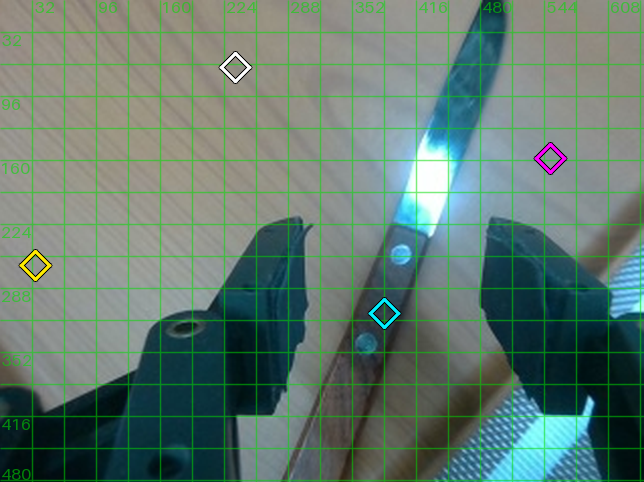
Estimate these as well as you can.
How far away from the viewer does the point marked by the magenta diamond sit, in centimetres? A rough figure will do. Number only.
14
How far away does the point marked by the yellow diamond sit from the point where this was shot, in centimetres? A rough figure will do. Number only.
15
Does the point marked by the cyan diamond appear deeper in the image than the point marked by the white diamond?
No.
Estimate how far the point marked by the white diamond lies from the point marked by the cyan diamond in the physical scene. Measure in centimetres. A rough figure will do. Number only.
10
